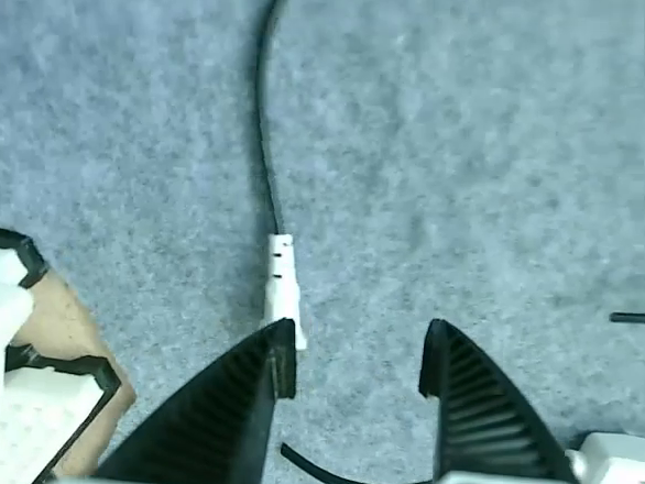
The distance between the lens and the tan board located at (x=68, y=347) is 196 millimetres.
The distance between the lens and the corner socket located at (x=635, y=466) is 185 millimetres.
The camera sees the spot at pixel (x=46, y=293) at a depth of 187 millimetres.
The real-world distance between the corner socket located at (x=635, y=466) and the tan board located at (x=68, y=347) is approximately 222 millimetres.
